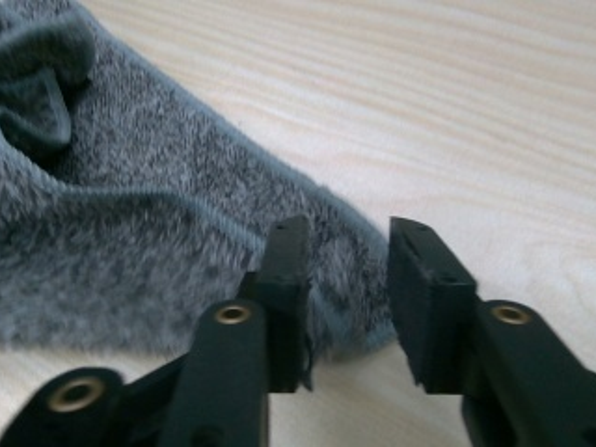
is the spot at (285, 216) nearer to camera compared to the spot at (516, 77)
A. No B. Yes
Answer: B
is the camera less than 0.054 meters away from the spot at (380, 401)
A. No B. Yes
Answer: A
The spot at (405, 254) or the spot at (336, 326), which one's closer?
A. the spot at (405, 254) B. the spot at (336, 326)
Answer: A
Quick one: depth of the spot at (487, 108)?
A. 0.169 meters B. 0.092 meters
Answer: A
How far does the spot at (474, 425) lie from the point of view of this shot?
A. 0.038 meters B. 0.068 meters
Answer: B
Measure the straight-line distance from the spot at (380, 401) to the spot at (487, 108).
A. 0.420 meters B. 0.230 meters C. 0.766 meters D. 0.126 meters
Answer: D
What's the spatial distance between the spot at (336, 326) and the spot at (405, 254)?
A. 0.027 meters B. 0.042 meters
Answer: B
